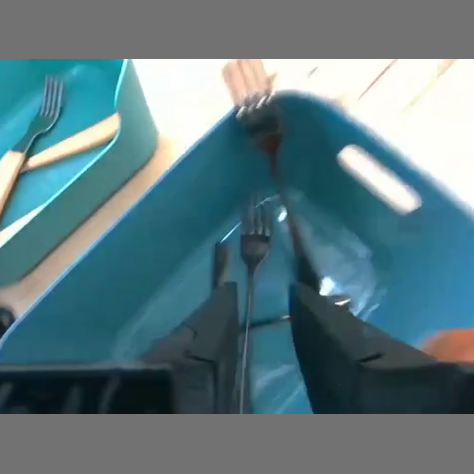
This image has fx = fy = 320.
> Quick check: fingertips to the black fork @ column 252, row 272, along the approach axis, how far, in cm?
16.8
